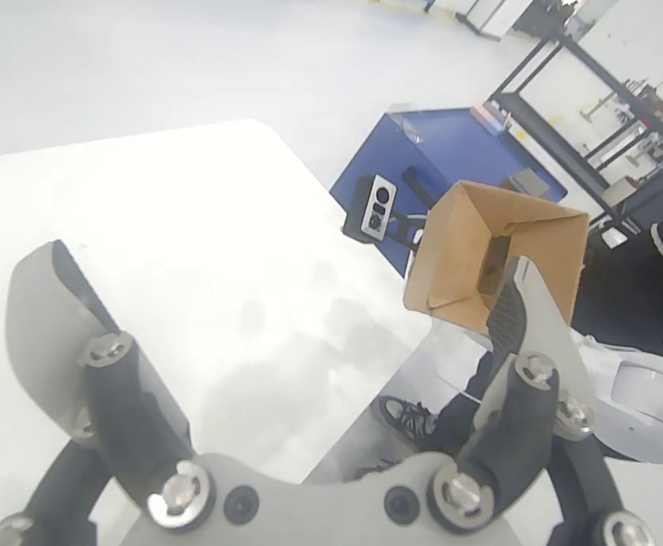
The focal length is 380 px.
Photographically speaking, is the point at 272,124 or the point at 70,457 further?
the point at 272,124

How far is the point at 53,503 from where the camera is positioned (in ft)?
0.240

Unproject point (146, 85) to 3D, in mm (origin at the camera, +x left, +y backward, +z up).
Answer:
(895, -1725, 900)

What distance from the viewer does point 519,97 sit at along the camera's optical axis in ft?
6.040

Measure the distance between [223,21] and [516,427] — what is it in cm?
297.6

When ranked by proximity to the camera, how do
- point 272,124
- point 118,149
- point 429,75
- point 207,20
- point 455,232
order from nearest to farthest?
point 455,232 → point 118,149 → point 272,124 → point 207,20 → point 429,75

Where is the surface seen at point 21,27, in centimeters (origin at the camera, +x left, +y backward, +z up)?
(140.9, -153.2, 110.7)

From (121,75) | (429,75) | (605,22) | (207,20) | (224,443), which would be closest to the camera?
(224,443)

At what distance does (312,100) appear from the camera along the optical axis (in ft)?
7.788

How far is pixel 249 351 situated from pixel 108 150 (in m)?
0.405

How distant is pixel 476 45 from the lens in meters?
5.219

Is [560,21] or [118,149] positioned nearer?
[118,149]

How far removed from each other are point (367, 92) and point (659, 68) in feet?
16.874

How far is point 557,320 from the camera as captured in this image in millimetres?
104

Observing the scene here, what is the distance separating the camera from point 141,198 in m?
0.583

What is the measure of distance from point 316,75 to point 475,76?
9.041 ft

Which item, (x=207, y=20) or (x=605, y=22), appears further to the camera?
(x=605, y=22)

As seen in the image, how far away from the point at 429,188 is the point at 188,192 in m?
0.499

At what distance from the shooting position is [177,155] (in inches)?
26.12

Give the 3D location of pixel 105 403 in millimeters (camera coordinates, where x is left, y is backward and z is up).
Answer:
(41, -69, -24)

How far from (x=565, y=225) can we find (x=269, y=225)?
0.535 m

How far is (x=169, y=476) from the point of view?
63 mm

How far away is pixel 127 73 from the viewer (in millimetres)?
1701
